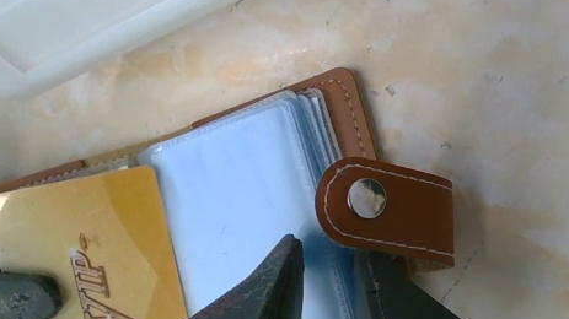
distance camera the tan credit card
16.8 centimetres
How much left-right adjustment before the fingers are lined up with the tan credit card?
Left: 8.1 centimetres
